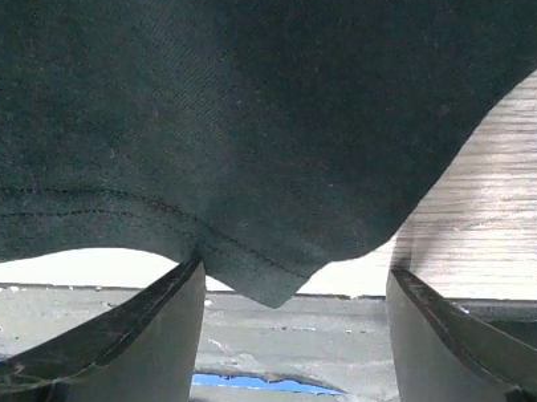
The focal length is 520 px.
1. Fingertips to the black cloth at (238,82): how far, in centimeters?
6.8
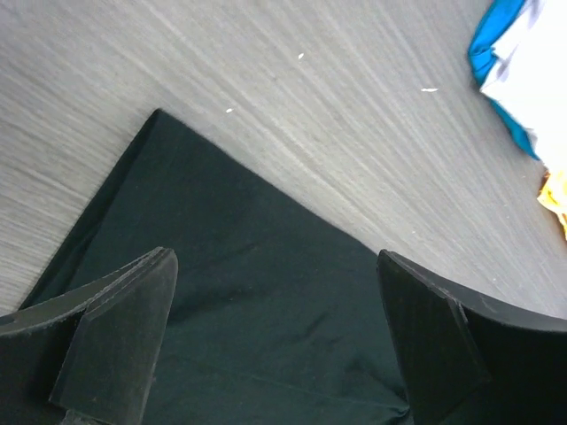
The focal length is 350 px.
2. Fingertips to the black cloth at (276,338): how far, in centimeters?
16.1
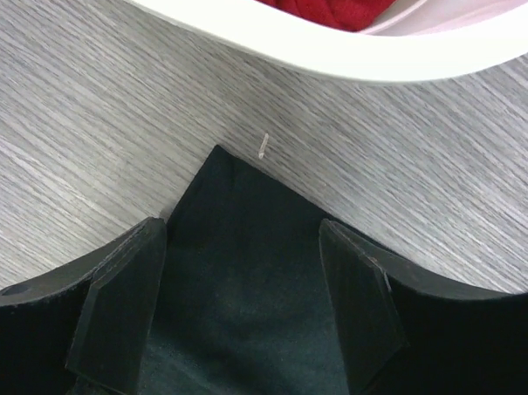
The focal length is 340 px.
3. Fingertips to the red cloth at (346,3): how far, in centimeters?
9.6
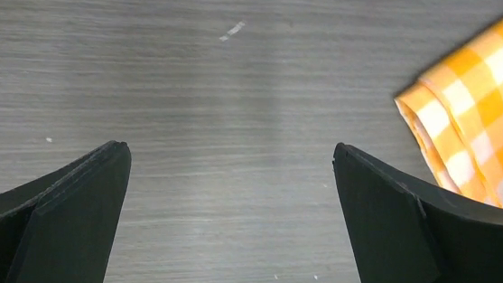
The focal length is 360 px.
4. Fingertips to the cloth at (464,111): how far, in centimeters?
22.6
